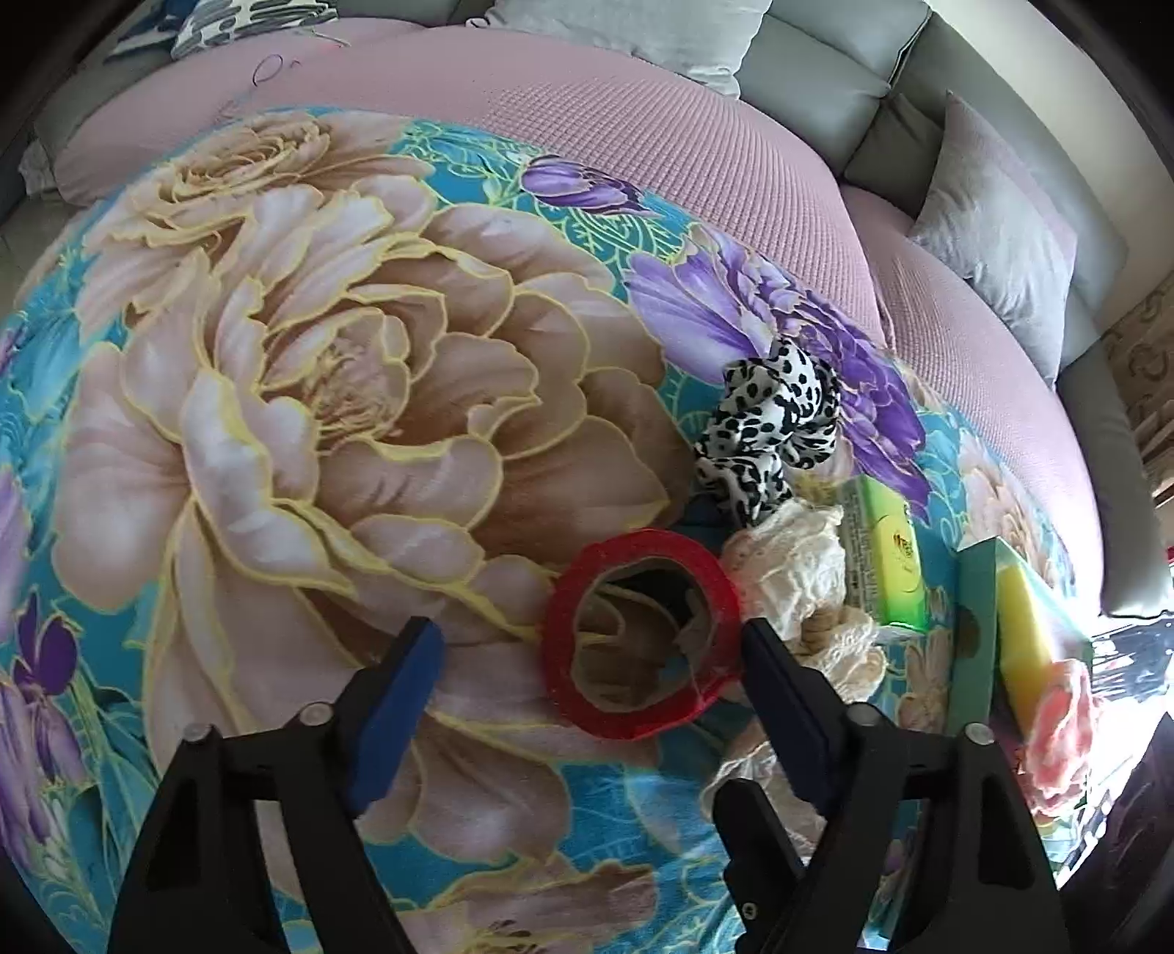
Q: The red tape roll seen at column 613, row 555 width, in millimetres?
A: about 53 millimetres
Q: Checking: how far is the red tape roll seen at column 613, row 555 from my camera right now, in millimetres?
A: about 118 millimetres
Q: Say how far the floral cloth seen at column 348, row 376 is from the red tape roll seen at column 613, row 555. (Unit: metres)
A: about 0.106 metres
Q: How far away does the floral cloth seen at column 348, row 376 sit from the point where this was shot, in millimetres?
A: about 134 millimetres
